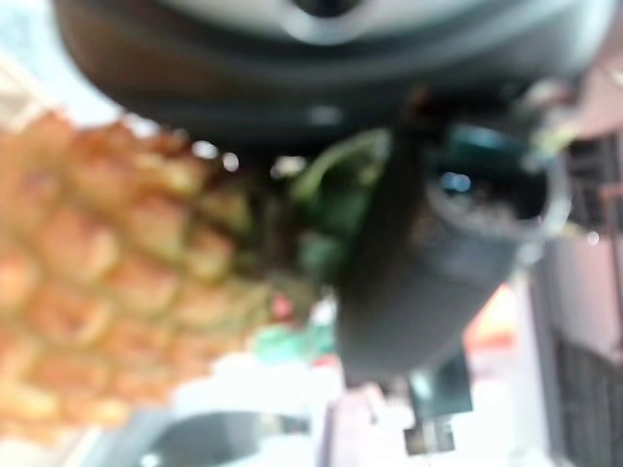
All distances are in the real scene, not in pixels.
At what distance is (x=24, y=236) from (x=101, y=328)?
0.089 ft

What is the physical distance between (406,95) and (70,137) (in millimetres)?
86

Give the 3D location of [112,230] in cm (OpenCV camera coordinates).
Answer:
(-5.1, -0.4, 7.2)

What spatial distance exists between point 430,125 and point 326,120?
0.021m

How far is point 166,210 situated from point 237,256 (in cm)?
2.1

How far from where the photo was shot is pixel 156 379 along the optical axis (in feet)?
0.289

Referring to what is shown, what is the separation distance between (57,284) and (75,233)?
1.3cm

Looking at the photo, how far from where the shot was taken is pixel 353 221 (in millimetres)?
80

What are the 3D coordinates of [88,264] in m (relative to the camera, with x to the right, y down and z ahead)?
(-0.055, 0.004, 0.069)

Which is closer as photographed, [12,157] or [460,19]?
[460,19]

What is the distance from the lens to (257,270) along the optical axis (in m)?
0.087

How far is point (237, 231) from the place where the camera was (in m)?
0.085

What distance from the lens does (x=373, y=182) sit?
0.070 metres

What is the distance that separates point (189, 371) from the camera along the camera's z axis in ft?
0.293

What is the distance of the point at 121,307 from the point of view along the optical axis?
0.242 ft

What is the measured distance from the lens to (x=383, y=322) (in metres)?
0.061

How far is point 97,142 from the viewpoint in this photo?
7.9cm

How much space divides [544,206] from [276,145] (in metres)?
0.055

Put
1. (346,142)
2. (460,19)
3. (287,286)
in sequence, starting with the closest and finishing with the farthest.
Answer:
(460,19), (346,142), (287,286)

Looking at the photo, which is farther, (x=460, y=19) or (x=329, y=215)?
(x=329, y=215)

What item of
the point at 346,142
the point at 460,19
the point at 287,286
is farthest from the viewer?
the point at 287,286

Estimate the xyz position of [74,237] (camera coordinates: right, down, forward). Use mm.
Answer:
(-57, -2, 67)

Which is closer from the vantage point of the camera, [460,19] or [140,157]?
[460,19]
